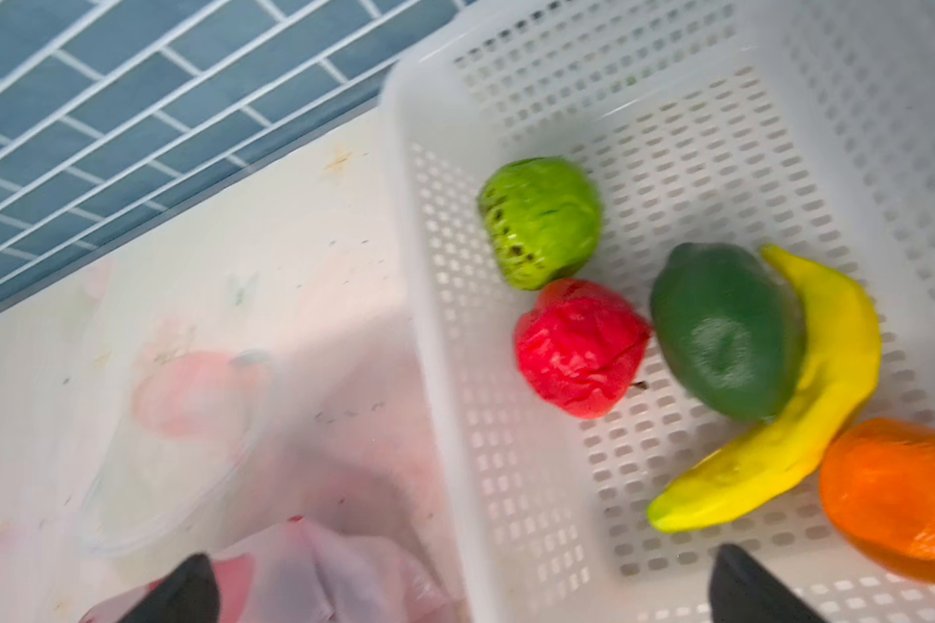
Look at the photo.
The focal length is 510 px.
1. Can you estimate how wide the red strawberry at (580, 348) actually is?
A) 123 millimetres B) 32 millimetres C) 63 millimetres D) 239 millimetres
C)
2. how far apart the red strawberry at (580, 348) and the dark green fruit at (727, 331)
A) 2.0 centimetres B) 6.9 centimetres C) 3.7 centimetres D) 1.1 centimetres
B)
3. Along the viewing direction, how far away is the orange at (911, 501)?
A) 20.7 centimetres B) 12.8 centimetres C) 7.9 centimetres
A)
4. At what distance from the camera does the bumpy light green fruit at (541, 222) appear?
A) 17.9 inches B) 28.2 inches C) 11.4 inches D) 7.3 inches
C)
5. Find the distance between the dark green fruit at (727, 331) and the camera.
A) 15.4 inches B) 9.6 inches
B)
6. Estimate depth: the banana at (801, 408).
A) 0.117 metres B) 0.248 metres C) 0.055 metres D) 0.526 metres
B)
